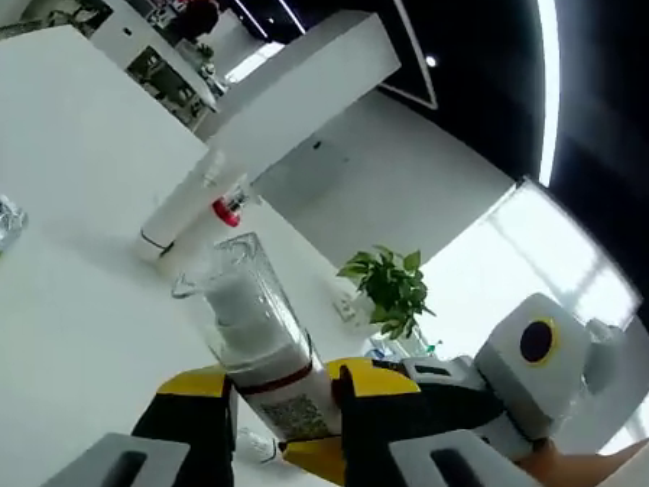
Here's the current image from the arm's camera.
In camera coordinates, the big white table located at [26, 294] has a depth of sixteen centimetres.
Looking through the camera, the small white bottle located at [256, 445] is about twenty-seven centimetres away.
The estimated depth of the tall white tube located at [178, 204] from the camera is thirty-two centimetres.
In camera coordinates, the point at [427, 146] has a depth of three hundred seven centimetres.
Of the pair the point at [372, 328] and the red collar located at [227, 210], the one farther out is the point at [372, 328].
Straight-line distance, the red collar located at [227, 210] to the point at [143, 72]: three hundred thirty centimetres.
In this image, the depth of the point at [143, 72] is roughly two hundred forty-eight centimetres.
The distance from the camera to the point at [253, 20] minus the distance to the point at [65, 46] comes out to four hundred five centimetres.
